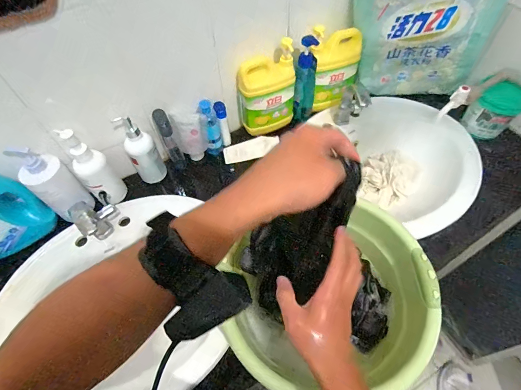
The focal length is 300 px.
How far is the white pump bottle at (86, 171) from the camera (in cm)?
69.0
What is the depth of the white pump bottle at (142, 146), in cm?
73.4
